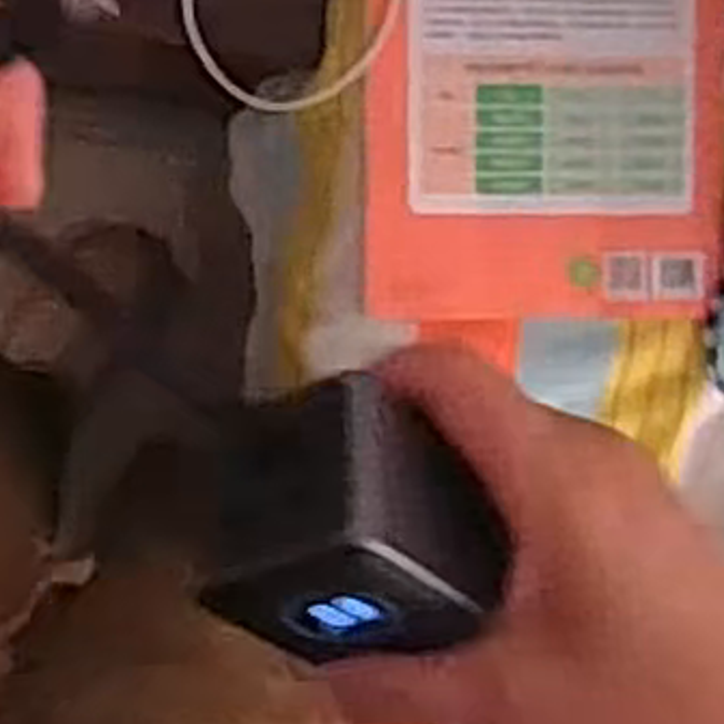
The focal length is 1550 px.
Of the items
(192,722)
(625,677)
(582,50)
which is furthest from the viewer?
(582,50)

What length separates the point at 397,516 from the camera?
0.373m

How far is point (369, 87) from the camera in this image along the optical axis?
0.853m

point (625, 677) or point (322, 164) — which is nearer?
point (625, 677)

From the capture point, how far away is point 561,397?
892 millimetres

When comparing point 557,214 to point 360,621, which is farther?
point 557,214

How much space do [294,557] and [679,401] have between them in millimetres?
564

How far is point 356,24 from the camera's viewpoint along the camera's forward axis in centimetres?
86.0

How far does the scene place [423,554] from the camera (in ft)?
1.224

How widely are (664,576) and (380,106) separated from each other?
1.675 feet

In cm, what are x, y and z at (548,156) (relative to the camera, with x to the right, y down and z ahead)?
(10.5, -11.6, 87.2)

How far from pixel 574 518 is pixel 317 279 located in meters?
0.520

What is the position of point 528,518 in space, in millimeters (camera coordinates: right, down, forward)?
(40, 37, 379)

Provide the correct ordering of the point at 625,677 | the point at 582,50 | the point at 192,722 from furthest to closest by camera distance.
1. the point at 582,50
2. the point at 192,722
3. the point at 625,677

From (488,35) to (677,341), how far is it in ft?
0.680

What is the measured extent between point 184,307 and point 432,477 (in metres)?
0.896

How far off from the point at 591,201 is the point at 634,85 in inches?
2.78

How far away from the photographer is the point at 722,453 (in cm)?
91.9

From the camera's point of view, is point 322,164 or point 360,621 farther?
point 322,164

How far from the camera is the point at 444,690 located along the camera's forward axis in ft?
1.279

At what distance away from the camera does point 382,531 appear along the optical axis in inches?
14.47

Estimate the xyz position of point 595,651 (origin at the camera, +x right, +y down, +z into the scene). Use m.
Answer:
(0.055, 0.068, 0.379)

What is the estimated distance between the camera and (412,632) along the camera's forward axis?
38.6 centimetres
